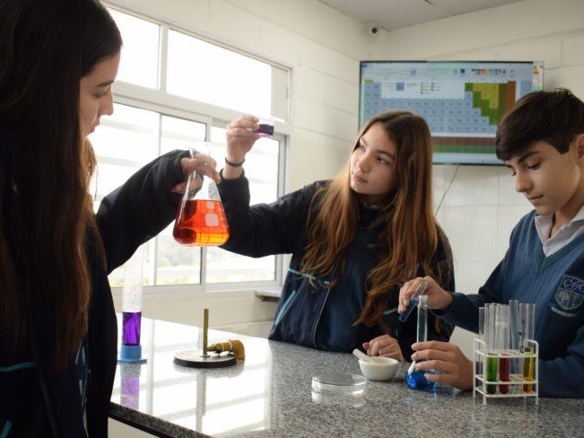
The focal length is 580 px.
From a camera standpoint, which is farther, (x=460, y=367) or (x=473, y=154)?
(x=473, y=154)

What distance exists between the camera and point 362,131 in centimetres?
174

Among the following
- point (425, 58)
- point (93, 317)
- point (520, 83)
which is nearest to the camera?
point (93, 317)

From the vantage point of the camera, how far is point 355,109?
4075 millimetres

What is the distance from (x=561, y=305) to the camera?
3.56 ft

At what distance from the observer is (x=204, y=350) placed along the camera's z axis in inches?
50.5

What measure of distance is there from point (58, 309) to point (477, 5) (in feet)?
11.8

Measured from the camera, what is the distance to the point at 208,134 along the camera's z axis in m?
3.15

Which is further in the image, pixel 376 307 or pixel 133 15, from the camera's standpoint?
pixel 133 15

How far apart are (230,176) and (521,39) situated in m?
2.78

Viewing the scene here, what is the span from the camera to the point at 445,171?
3809 mm

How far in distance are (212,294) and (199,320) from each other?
16 cm

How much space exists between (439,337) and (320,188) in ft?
1.83

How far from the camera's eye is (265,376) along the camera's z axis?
1151 mm

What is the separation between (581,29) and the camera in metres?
3.34

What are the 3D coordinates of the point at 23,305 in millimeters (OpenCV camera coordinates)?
(-343, 111, 739)

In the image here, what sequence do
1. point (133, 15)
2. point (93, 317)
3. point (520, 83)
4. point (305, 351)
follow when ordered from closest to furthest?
point (93, 317)
point (305, 351)
point (133, 15)
point (520, 83)

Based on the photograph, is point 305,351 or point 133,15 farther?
point 133,15

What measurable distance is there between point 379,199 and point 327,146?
7.26 ft

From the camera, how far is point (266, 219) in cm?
164

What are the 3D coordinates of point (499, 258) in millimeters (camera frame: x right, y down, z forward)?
(1289, 243, 3569)

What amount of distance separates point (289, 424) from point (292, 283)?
0.77 m

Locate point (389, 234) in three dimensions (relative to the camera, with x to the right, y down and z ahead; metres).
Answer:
(0.26, 0.04, 1.55)
